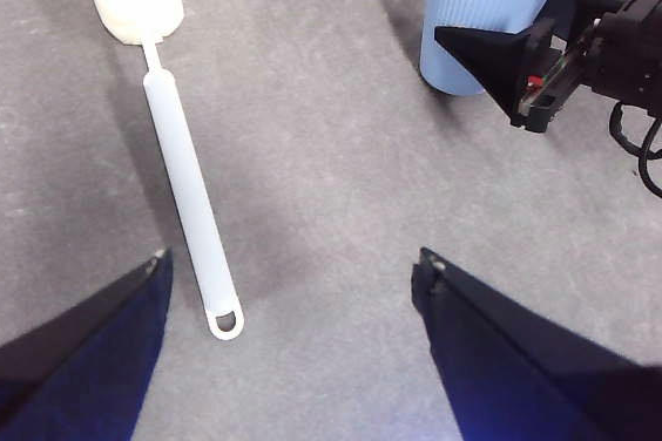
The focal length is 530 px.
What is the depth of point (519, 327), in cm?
9.0
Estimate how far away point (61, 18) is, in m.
0.36
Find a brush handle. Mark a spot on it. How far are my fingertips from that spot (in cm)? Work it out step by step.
Where the fingertips would meet: at (295, 267), depth ≈ 13.3 cm
Brush handle: at (186, 177), depth ≈ 30.9 cm
Forward = object depth - fingertip depth = 30.9 - 13.3 = 17.6 cm
Right of the fingertips ≈ -6.3 cm
Down from the fingertips ≈ -1.7 cm
Distance = sqrt(forward^2 + right^2 + down^2) = sqrt(17.6^2 + (-6.3)^2 + (-1.7)^2) = 18.8 cm
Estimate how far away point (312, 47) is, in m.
0.40
